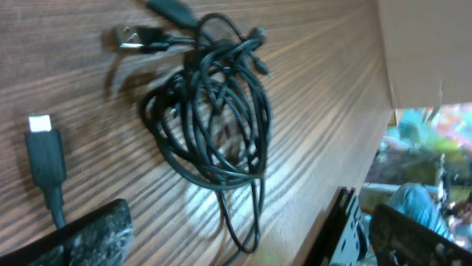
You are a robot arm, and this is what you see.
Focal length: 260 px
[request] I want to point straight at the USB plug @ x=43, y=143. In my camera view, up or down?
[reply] Up
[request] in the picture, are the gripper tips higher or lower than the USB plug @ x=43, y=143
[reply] Lower
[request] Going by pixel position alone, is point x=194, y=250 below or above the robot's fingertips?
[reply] Below
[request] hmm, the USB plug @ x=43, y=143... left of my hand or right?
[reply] Left
